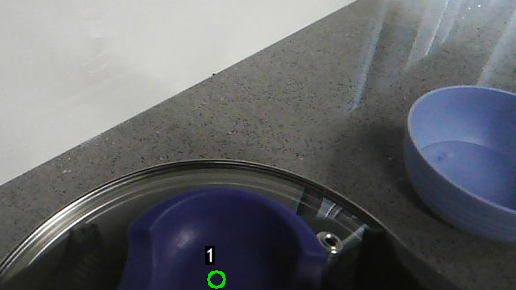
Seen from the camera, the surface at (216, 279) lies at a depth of 0.115 meters.
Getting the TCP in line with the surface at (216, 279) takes 0.004 meters to the left and 0.004 meters down.
